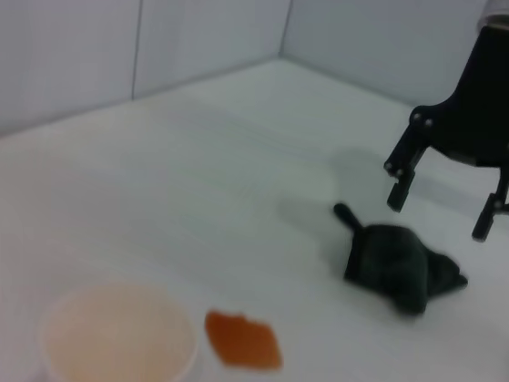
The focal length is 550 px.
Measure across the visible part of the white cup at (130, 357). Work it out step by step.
Actual span ≈ 6.8 cm
Edges: (43, 357), (195, 357)
Span in pixels = 195 − 43 = 152 px
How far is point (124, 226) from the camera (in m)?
0.460
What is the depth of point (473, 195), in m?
0.675
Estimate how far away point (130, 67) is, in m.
0.660
